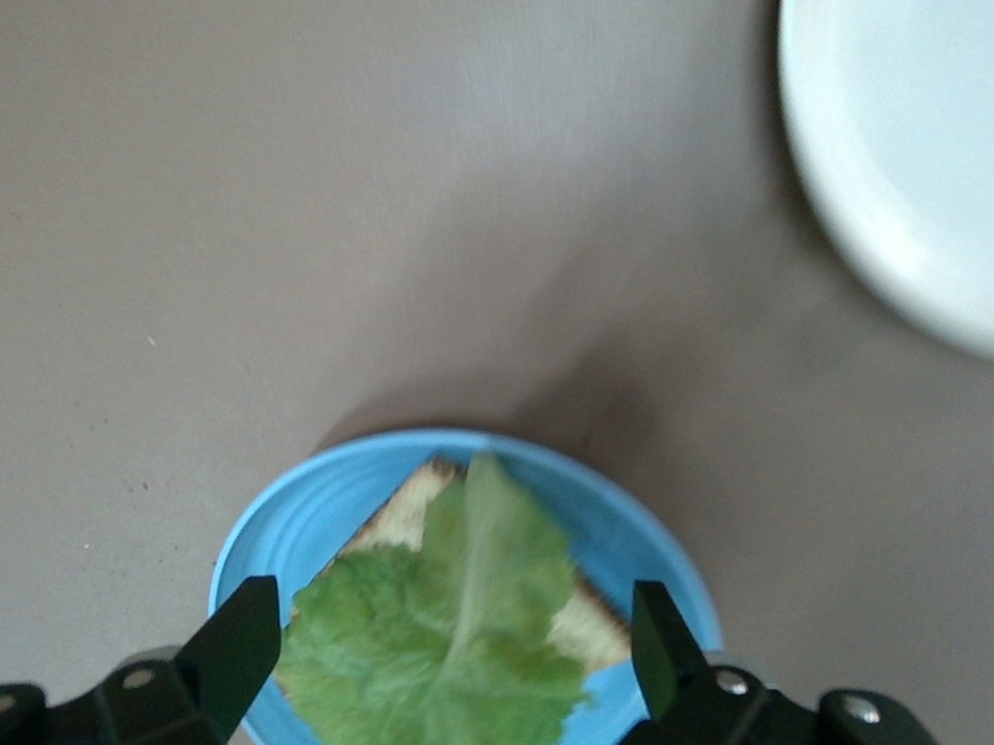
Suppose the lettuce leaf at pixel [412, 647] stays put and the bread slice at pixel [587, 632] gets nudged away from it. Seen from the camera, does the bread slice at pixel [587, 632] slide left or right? right
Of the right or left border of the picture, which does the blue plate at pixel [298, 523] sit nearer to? left
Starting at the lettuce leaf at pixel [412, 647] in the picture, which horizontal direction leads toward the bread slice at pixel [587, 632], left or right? right
